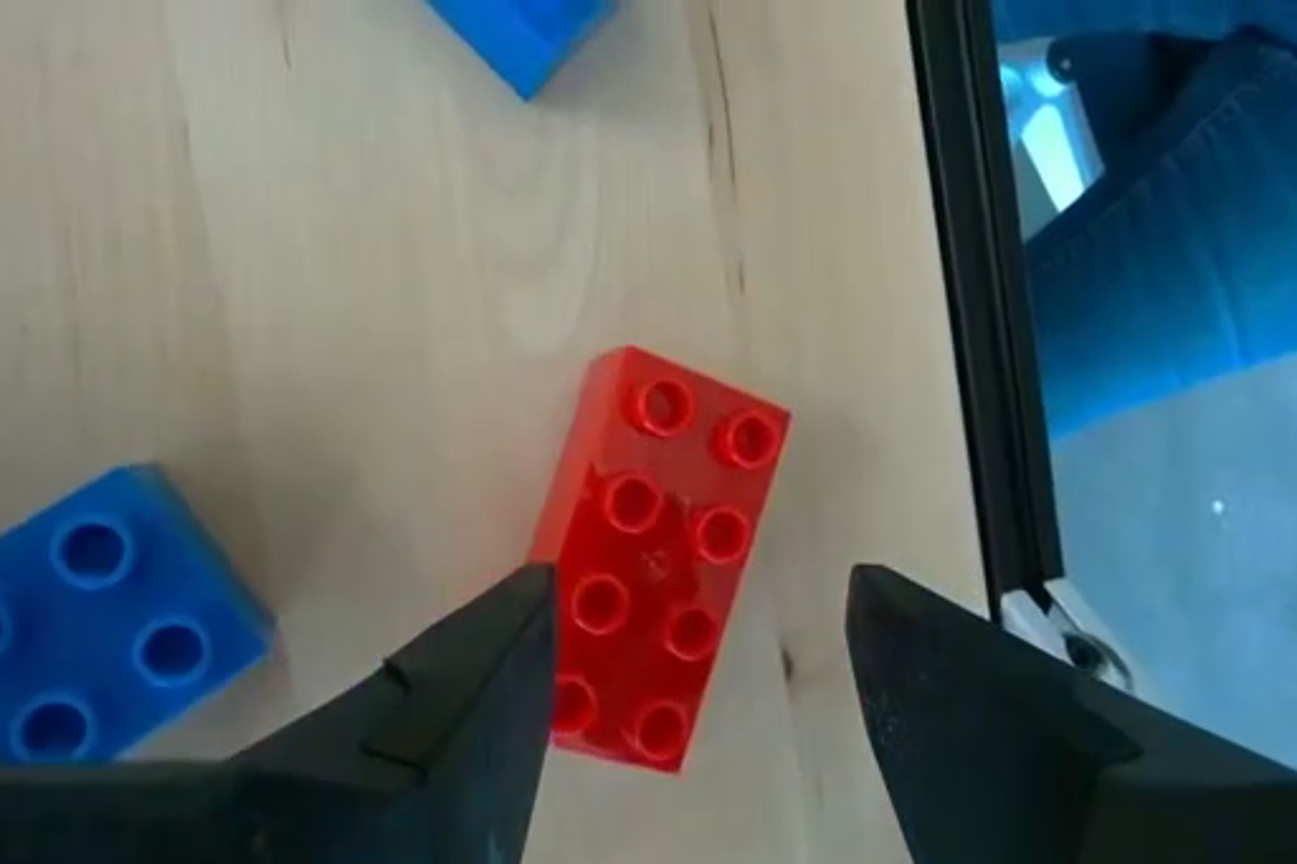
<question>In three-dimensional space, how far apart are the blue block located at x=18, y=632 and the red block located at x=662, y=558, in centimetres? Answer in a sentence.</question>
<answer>A string stretched from the blue block located at x=18, y=632 to the red block located at x=662, y=558 would measure 8.6 centimetres.</answer>
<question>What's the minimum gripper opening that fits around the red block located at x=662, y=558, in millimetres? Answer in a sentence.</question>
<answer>The red block located at x=662, y=558 measures 34 millimetres across.</answer>
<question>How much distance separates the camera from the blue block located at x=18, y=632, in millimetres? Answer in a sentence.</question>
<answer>The camera is separated from the blue block located at x=18, y=632 by 100 millimetres.</answer>
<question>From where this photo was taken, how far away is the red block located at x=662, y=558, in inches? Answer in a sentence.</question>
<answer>The distance from the camera to the red block located at x=662, y=558 is 5.1 inches.</answer>
